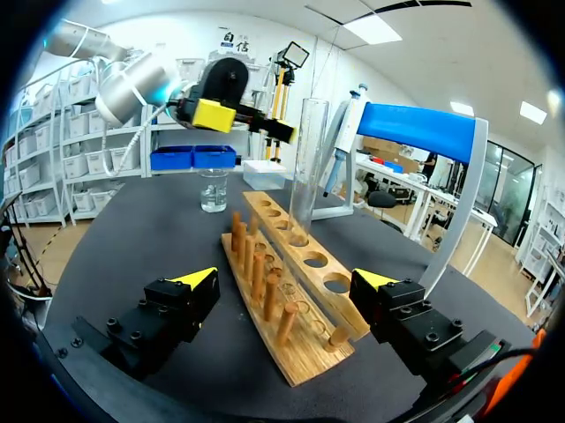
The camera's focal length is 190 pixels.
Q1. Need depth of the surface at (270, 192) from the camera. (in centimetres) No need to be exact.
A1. It's roughly 54 cm from the lens.

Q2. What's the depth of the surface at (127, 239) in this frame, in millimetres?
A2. Somewhere near 237 mm.

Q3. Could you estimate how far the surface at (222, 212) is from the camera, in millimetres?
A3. Somewhere near 387 mm.

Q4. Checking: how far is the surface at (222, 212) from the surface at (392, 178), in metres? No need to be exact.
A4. 1.74 m or so.

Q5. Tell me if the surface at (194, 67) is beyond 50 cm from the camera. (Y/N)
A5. Y

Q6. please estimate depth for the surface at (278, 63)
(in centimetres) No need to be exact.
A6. It's about 133 cm away.

